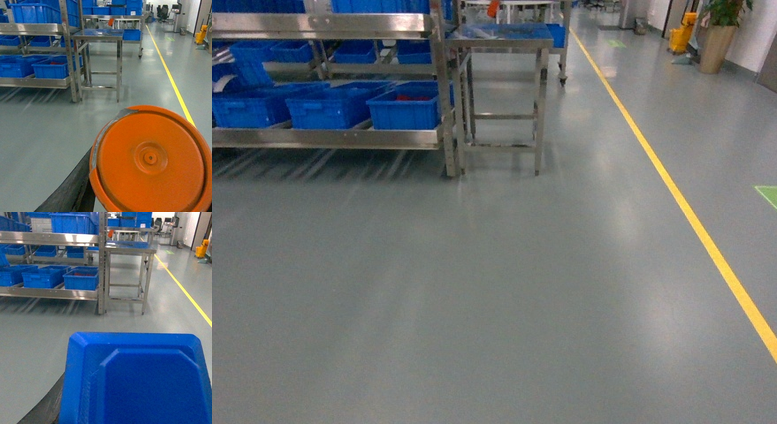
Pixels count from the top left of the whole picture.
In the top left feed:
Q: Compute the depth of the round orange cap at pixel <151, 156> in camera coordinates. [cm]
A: Around 6.6cm
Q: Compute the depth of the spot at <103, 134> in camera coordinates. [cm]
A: Around 6.9cm
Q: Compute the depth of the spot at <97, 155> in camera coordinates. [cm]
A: Around 6.8cm
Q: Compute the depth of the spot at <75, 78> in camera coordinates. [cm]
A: Around 233.9cm
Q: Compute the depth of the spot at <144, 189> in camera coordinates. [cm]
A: Around 6.3cm
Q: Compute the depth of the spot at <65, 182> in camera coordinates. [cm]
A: Around 7.1cm
